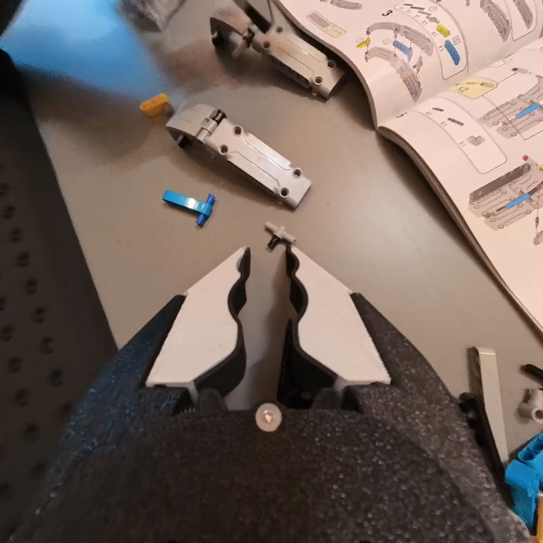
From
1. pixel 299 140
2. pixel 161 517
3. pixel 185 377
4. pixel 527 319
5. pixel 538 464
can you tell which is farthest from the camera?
pixel 299 140

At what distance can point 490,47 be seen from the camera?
155 millimetres

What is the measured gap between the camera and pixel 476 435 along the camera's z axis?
0.118 m

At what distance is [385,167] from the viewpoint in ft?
0.525

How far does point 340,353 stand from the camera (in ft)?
0.230

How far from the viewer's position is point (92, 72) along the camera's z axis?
0.213 metres

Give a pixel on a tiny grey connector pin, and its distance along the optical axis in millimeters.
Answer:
(279,233), 153 millimeters

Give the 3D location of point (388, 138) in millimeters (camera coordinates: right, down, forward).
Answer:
(84, -95, 164)

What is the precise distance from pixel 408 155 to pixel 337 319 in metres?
0.144

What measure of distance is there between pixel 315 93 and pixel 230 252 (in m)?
0.142

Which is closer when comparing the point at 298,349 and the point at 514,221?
the point at 298,349

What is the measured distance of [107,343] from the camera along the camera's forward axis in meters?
0.153

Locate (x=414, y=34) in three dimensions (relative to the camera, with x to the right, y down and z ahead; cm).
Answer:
(9.6, -15.9, 15.3)

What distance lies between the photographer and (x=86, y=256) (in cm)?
17.5

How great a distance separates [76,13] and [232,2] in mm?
184

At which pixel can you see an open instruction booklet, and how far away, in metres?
(470, 132), 0.142 metres

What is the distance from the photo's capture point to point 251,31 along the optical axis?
17.4 cm

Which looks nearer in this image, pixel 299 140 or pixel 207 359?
pixel 207 359

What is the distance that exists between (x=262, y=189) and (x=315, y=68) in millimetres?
103
